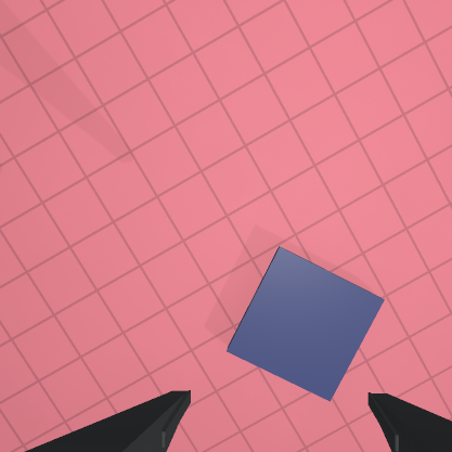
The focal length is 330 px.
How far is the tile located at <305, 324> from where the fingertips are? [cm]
about 5.9 centimeters
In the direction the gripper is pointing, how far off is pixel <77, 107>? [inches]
about 1.9 inches
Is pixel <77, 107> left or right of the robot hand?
left
